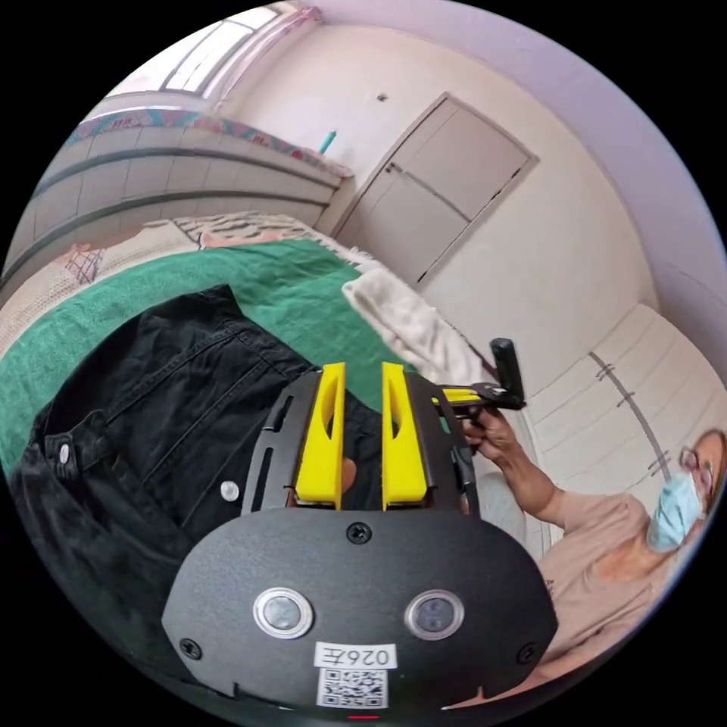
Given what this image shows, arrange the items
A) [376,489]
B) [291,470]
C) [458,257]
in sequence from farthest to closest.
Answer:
[458,257]
[376,489]
[291,470]

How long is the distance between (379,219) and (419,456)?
2.567m

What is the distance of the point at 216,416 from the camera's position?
0.239m

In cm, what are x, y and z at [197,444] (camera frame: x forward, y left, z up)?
(20.5, 20.9, -9.2)

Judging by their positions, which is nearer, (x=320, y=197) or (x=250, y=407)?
(x=250, y=407)

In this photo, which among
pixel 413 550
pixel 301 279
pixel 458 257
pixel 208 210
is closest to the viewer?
pixel 413 550

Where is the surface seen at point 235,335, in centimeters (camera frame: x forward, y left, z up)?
(32.0, 22.1, 6.0)

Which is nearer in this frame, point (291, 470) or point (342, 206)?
point (291, 470)

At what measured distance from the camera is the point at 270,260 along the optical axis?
0.533m

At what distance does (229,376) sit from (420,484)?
0.309 metres

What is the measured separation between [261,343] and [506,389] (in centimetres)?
42.1

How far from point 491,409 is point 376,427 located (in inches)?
8.06

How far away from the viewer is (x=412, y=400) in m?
0.097

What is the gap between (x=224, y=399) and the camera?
10.15 inches

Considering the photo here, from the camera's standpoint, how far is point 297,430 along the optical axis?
0.266 feet

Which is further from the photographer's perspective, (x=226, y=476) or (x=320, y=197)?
(x=320, y=197)

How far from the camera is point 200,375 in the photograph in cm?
25.0

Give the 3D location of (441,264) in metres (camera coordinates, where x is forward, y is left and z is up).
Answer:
(1.933, -0.770, 1.069)

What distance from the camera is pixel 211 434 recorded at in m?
0.224

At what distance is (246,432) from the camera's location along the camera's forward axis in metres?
0.255

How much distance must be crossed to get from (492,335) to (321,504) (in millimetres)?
2464

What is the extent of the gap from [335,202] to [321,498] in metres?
2.805

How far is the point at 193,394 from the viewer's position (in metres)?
0.232
